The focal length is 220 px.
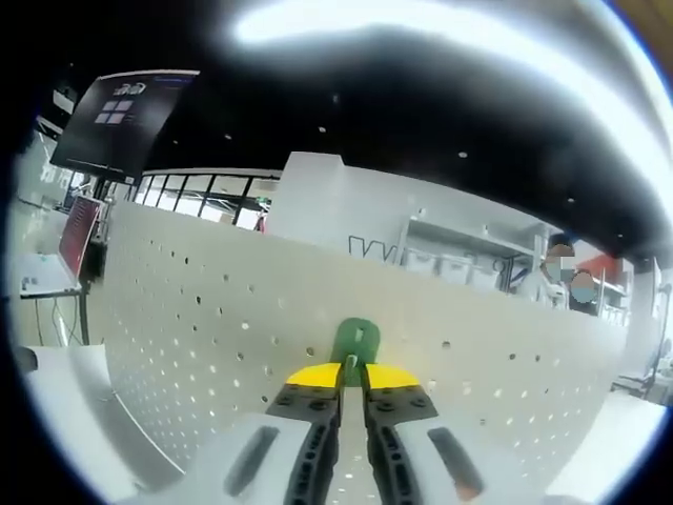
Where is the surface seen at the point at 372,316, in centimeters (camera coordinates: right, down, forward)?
(1.3, 3.3, 12.4)

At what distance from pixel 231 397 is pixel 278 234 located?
2710 mm

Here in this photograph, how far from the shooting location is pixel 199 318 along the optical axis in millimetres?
143

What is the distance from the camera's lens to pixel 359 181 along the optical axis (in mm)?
2769

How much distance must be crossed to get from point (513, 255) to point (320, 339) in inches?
102.47

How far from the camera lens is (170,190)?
3825 mm

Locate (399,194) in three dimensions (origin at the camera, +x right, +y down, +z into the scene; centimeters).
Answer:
(61.3, -80.2, 265.3)

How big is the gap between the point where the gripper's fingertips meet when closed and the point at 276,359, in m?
0.06

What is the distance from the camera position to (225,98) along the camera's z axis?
1.84m

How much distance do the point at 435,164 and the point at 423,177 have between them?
31.6 centimetres

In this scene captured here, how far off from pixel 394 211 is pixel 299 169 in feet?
4.58

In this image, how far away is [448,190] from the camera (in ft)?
8.33

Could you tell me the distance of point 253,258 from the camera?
141 mm

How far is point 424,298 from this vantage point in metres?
0.12

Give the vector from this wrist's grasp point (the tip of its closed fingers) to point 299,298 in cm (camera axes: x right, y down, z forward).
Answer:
(-4.2, -3.1, 0.4)

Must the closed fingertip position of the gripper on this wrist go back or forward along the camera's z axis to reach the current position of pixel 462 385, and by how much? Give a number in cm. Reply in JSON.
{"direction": "back", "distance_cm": 1.9}

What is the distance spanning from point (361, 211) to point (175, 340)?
8.683 feet

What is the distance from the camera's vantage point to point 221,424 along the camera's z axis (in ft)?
0.43

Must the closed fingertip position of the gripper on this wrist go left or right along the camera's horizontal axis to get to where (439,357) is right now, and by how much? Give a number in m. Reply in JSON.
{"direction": "right", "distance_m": 0.041}

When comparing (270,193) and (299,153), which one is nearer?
(299,153)

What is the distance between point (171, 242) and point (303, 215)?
261.1cm

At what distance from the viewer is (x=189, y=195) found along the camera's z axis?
382.0 centimetres

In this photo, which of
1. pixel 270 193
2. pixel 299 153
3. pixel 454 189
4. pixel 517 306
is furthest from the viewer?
pixel 270 193

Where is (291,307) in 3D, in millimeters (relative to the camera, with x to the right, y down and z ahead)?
(-36, 30, 132)

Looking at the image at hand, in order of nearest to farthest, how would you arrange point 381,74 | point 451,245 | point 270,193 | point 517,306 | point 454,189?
point 517,306
point 381,74
point 451,245
point 454,189
point 270,193

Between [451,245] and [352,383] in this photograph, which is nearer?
[352,383]

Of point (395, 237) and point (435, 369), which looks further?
point (395, 237)
